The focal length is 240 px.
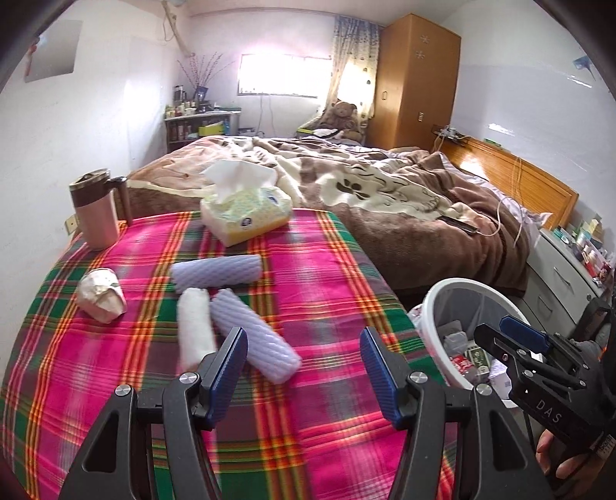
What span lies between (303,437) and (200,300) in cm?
16.2

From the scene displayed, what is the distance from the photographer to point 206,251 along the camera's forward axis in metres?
0.333

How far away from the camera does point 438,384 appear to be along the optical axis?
0.230 ft

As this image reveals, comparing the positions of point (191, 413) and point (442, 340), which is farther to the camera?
point (442, 340)

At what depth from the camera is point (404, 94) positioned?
1454mm

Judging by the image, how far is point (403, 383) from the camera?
0.075 meters

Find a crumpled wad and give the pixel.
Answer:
(101, 300)

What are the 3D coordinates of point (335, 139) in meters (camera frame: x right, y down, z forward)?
(0.293, -1.289, 2.065)

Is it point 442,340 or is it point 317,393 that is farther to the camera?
point 442,340

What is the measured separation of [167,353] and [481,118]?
2.250 metres

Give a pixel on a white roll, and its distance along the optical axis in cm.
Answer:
[195,327], 19.1 cm

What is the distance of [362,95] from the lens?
6.569ft

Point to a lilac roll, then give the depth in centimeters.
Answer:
(254, 335), 20.0 centimeters

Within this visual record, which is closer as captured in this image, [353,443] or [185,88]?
[353,443]

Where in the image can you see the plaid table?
(327, 269)

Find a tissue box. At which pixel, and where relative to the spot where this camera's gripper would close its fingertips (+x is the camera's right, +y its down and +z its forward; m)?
(246, 212), offset (-0.088, -0.123, 0.213)

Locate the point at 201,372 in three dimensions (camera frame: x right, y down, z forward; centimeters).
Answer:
(-4.1, 4.0, 8.0)

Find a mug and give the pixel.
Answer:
(94, 208)

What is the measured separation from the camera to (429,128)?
64.00 inches

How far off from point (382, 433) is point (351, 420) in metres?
0.030

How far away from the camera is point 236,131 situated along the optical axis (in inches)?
83.93

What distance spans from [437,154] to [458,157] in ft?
1.344

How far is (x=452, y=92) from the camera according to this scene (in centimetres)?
138.7
